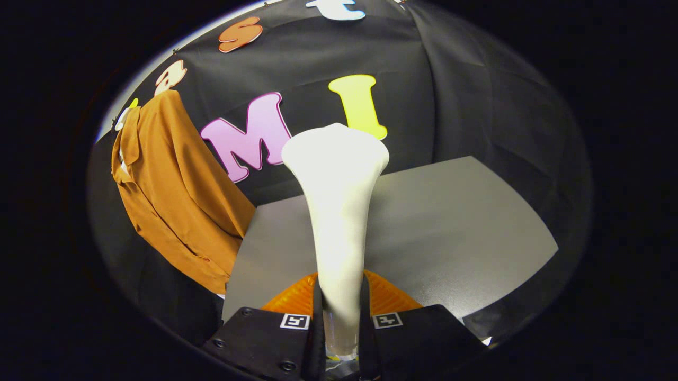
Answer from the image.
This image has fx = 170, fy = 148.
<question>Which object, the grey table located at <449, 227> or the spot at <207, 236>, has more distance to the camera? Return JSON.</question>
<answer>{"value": "spot at <207, 236>"}</answer>
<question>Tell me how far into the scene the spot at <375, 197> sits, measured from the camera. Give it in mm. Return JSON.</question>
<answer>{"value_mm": 306}</answer>
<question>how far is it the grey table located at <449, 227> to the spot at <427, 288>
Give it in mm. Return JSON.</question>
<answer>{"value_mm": 102}</answer>
